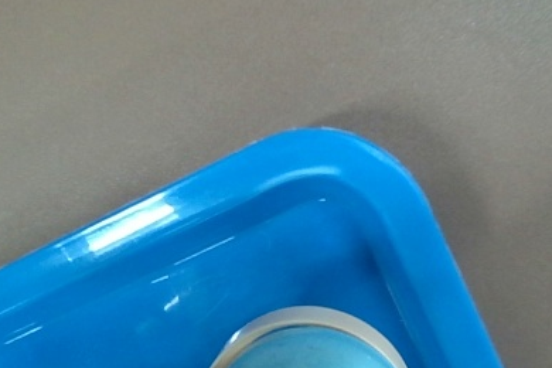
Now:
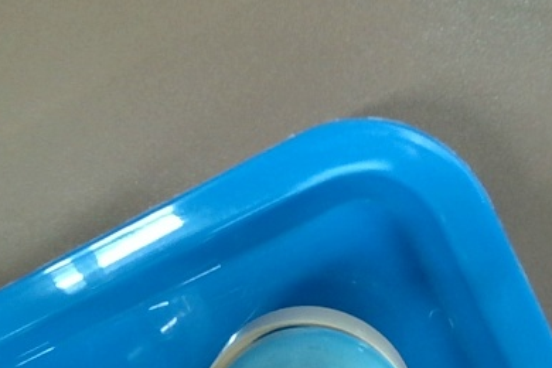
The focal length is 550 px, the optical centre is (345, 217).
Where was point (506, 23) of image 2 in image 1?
[454, 42]
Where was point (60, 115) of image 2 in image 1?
[47, 115]
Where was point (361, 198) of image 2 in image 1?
[320, 198]
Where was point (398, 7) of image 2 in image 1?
[357, 25]
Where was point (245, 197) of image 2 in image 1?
[211, 196]
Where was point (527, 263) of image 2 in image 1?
[470, 261]
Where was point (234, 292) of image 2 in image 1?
[204, 280]
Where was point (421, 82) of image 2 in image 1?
[377, 94]
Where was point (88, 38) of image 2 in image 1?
[74, 46]
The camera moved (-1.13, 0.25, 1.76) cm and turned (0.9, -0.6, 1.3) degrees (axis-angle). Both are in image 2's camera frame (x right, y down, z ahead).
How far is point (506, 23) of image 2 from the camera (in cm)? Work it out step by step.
Same point in image 1: (454, 42)
Lens distortion: small
Corrected for the turn = (454, 42) rotated by (-0.9, 0.6, -1.3) degrees = (456, 49)
Disparity in x = 456 - 506 = -50 px
Pixels from centre = 456 - 345 = 111 px
Depth = (focal length * move right - pixels from centre * move ahead) / disparity = (550 * (-1.13) - 111 * 1.76) / (-50) = (-621.5 - 195.36) / (-50) = -816.86 / (-50) = 16.3 cm
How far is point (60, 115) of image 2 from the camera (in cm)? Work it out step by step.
Same point in image 1: (47, 115)
Lens distortion: small
Corrected for the turn = (47, 115) rotated by (-0.9, 0.6, -1.3) degrees = (53, 131)
Disparity in y = 131 - 115 = 16 px
Pixels from centre = 131 - 217 = -86 px
Depth = (focal length * move down - pixels from centre * move ahead) / disparity = (550 * 0.25 - (-86) * 1.76) / 16 = (137.5 - (-151.36)) / 16 = 288.86 / 16 = 18.1 cm
